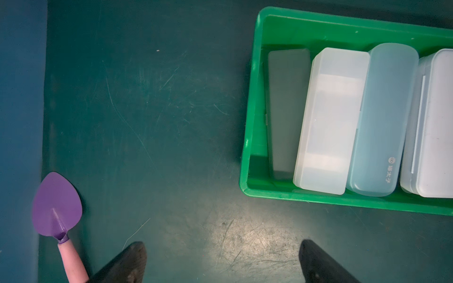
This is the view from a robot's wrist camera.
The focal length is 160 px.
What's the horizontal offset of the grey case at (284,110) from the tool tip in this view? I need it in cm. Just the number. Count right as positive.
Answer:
+10.0
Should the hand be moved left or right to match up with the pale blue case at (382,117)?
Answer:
right
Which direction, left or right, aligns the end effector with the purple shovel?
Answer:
left
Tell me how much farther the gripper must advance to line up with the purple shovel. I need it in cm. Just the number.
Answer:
14.0
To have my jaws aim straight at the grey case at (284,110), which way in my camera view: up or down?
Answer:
up
